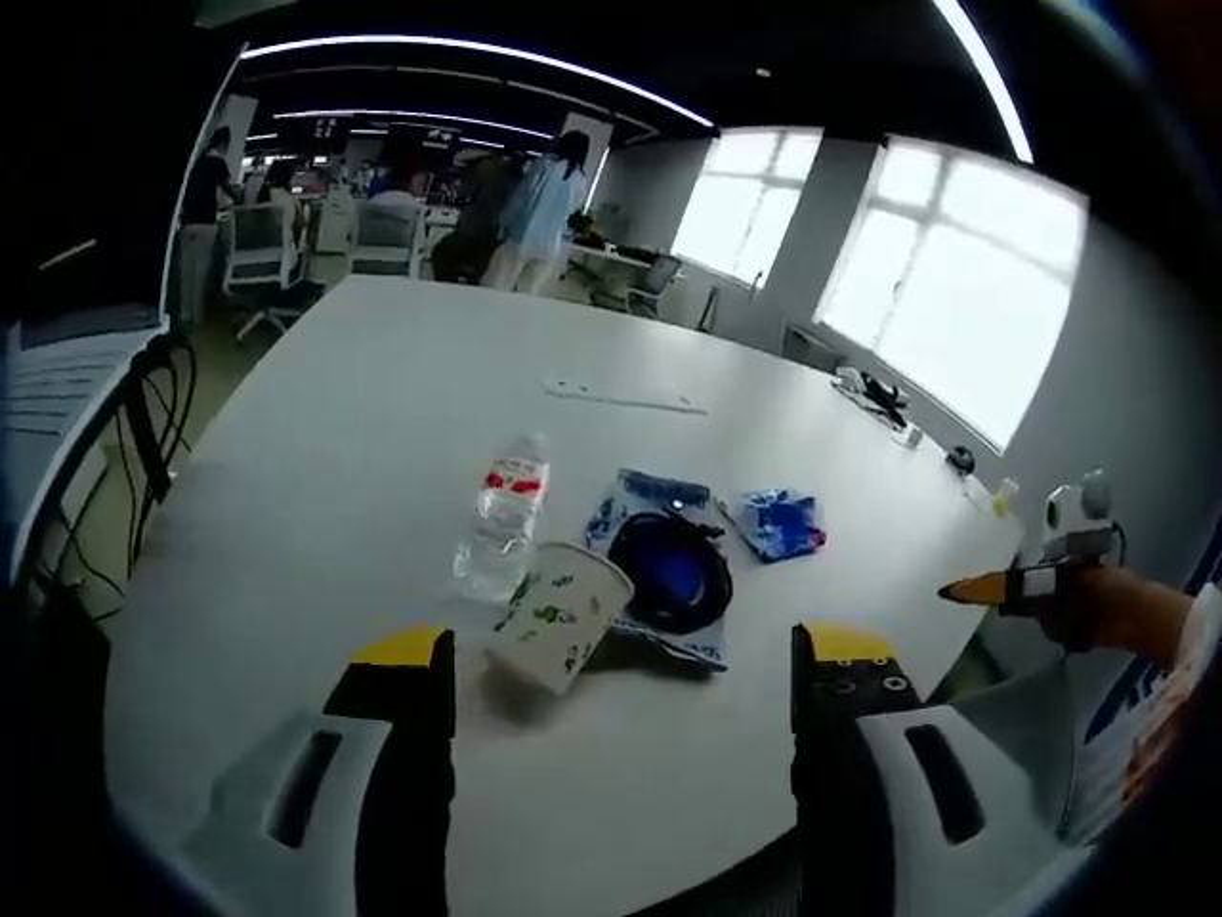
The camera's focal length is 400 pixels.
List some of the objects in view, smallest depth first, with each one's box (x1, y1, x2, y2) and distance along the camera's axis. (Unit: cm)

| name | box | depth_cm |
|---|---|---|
| white paper cup | [489, 543, 634, 695] | 21.2 |
| clear plastic bottle | [453, 434, 550, 604] | 25.8 |
| coiled black cable | [607, 512, 733, 634] | 33.5 |
| blue plastic packet | [718, 489, 827, 564] | 45.2 |
| white plastic strip | [540, 376, 708, 415] | 65.5 |
| office chair | [349, 201, 428, 279] | 192.3 |
| office chair | [590, 254, 682, 319] | 329.3 |

